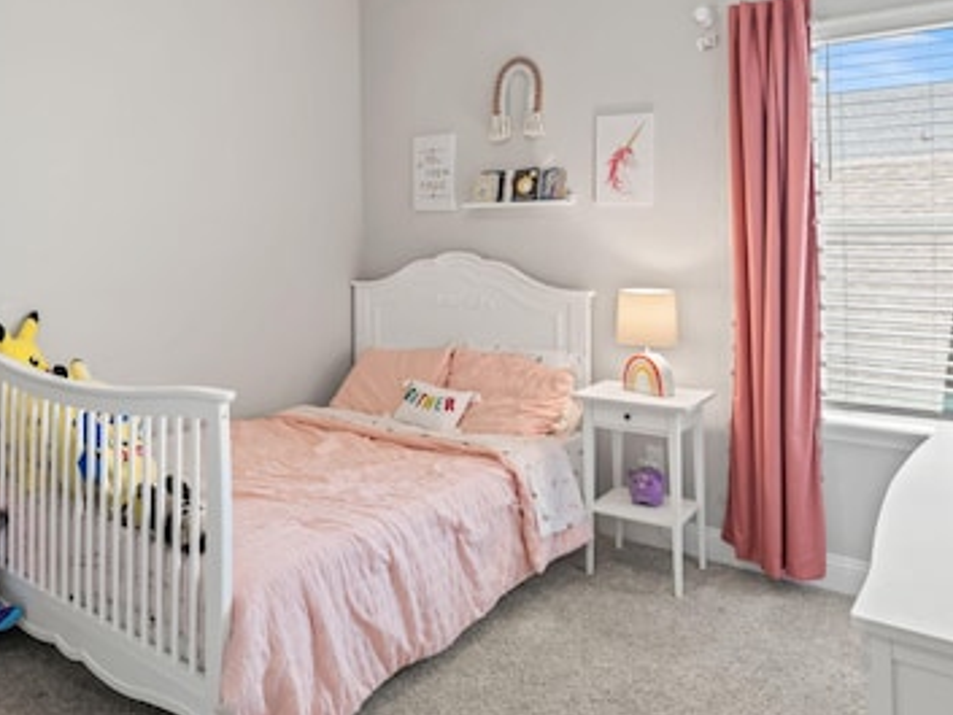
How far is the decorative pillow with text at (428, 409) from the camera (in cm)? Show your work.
Endpoints: (399, 400), (465, 415)
Real size ≈ 27.6 cm
Size in pixels = √((465 − 399)² + (415 − 400)²) = 68 px
Focal length ≈ 810 px
Distance = focal length × real size ÷ size in pixels = 810 × 27.6 ÷ 68 = 328.8 cm
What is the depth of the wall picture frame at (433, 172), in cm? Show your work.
Endpoints: (433, 133), (434, 212)
Real size ≈ 38.3 cm
Size in pixels = √((434 − 433)² + (212 − 133)²) = 79 px
Distance = focal length × real size ÷ size in pixels = 810 × 38.3 ÷ 79 = 392.7 cm
